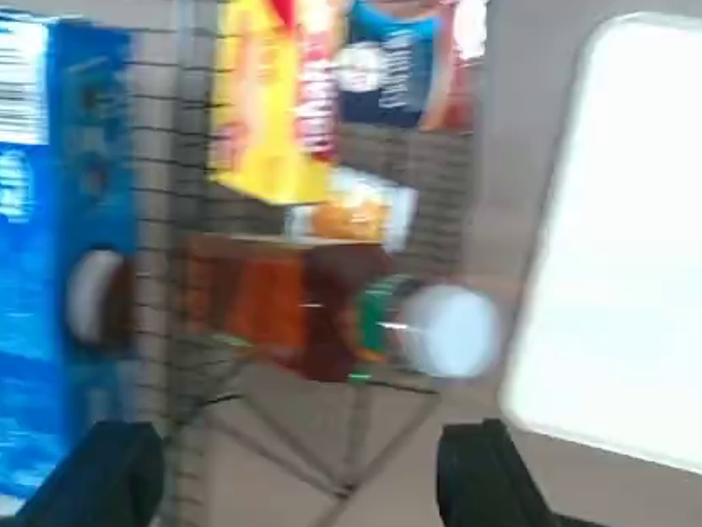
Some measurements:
<question>Give me the range from the camera to pixel x=388, y=59. Answer in metres.</question>
<answer>0.510m</answer>
<question>Where along the depth axis is the tea bottle at x=288, y=308, counting from the camera (metres)?</question>
<answer>0.339m</answer>
<question>What's the range from the camera to pixel x=239, y=337 (metres)?</question>
<answer>0.380m</answer>
<question>From this vantage point, how far off is pixel x=416, y=101 (metres)?</question>
<answer>0.515m</answer>
<question>does the camera sit more than 0.2m from the yellow-and-red packet at x=288, y=26</question>
<answer>yes</answer>
<question>How far into the scene is pixel x=285, y=218, counting from the camera (metres)?</question>
<answer>0.618m</answer>
<question>Tell me by how much pixel x=246, y=480 is farther from the camera than pixel x=618, y=403. Answer in metres.</question>
<answer>0.115m</answer>
<question>From this vantage point, how far off is pixel x=381, y=189 (metres)?</question>
<answer>0.550m</answer>
